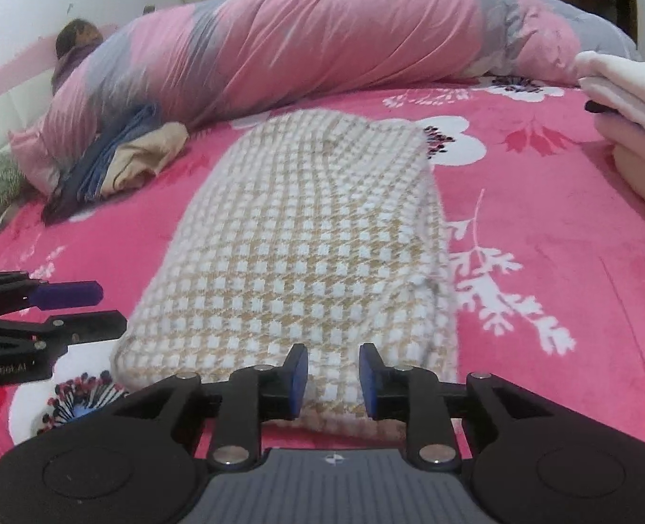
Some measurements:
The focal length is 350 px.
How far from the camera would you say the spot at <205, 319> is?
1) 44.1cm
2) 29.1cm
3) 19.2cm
3
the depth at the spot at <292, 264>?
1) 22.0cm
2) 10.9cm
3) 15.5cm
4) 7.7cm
1
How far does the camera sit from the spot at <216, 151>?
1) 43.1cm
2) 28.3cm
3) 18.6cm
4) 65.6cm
4
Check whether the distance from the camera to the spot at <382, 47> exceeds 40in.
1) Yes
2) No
2
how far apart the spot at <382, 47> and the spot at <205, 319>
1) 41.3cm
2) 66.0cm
2
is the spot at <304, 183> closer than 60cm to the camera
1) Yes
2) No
1
